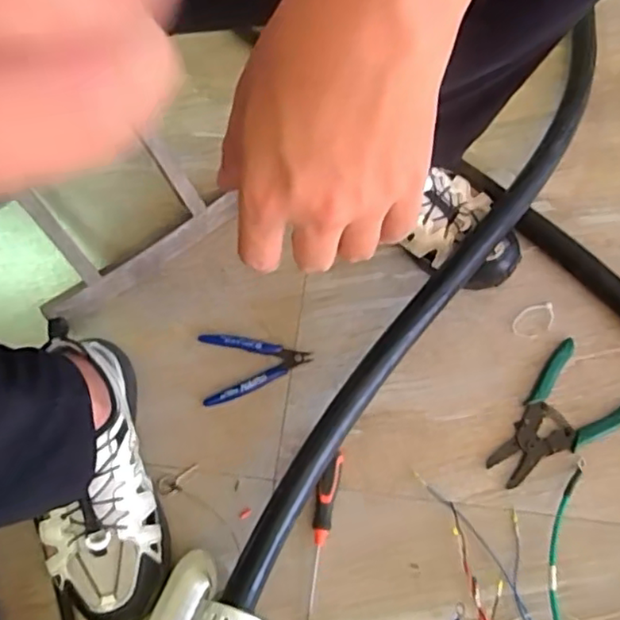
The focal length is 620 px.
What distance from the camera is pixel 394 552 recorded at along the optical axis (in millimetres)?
605

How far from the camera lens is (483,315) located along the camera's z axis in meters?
0.678

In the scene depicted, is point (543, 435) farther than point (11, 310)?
No

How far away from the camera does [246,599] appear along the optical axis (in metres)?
0.528

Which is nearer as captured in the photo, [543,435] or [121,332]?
[543,435]

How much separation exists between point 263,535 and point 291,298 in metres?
0.262

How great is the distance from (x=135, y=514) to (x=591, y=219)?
604mm

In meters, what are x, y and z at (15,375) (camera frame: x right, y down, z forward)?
(-0.202, 0.046, 0.438)

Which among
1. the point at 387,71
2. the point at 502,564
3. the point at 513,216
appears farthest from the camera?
the point at 513,216

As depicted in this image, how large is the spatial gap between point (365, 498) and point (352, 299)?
218 mm

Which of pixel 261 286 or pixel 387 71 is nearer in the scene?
pixel 387 71

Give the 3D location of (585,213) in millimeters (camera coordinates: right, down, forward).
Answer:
(336, -116, 740)

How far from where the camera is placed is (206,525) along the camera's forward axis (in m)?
0.619

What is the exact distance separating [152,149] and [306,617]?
50.7cm

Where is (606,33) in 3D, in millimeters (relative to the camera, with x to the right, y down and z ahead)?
(411, -380, 844)

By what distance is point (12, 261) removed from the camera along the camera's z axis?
72.9 centimetres

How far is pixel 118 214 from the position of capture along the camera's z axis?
0.743 m

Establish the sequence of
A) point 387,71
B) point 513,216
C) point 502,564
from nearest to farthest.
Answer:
1. point 387,71
2. point 502,564
3. point 513,216

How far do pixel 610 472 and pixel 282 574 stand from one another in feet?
1.153

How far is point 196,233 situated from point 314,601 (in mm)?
416

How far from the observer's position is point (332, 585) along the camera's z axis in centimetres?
59.6

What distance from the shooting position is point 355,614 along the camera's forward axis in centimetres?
58.7

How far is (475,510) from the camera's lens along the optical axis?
61.2 centimetres
